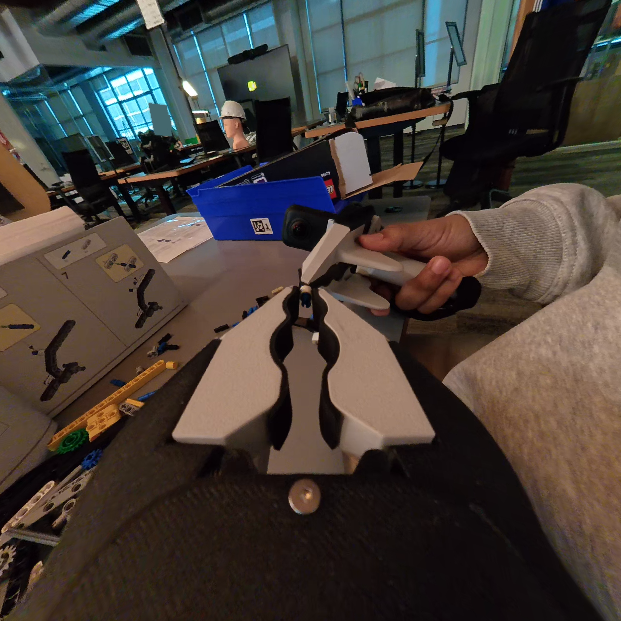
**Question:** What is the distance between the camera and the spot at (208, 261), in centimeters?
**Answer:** 47.7 centimeters

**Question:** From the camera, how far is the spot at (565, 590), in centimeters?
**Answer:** 4.2 centimeters

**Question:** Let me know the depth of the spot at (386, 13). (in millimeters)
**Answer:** 4777 millimeters

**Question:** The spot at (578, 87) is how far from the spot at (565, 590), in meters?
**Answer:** 4.805 meters

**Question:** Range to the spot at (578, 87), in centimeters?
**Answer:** 297.3 centimeters

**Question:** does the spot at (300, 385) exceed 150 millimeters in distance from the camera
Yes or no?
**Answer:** yes

